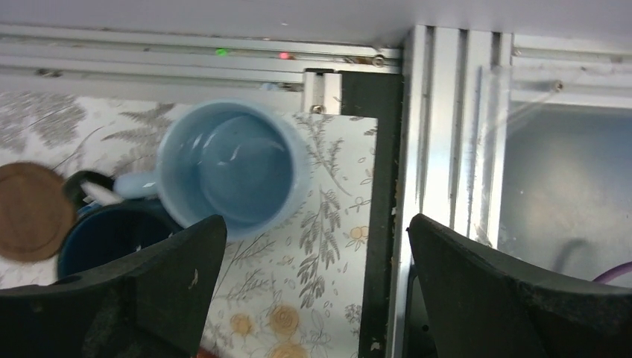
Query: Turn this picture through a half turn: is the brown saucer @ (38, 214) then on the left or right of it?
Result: right
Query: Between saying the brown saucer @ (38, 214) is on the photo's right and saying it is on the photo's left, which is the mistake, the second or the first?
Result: the first
